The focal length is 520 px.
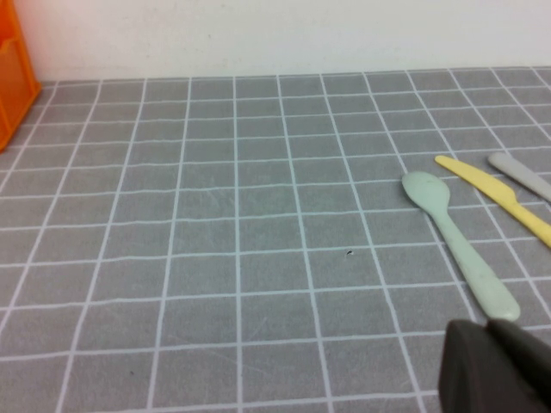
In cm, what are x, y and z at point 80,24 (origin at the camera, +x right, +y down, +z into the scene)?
(-19.7, -19.7, 53.8)

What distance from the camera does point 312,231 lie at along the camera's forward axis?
1.322 feet

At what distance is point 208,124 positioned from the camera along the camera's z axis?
0.517 metres

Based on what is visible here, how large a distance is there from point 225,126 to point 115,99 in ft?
0.414

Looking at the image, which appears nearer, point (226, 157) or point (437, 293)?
point (437, 293)

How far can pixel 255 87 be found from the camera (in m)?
0.577

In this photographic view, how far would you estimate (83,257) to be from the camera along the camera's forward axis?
375 mm

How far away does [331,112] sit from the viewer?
539 mm

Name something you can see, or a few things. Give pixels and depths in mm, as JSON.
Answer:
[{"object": "pale green spoon", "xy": [461, 244], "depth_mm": 392}, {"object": "yellow knife", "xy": [496, 197], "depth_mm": 435}]

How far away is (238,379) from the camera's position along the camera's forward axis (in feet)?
1.002

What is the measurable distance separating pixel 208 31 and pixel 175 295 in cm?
32.3

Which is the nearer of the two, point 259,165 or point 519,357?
point 519,357

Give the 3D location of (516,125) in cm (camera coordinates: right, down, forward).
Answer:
(24.3, -9.3, 52.8)

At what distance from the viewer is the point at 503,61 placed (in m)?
0.617

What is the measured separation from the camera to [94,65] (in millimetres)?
568

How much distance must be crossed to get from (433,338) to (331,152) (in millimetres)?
210

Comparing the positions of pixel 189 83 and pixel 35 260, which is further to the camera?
pixel 189 83

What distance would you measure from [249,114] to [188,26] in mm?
117
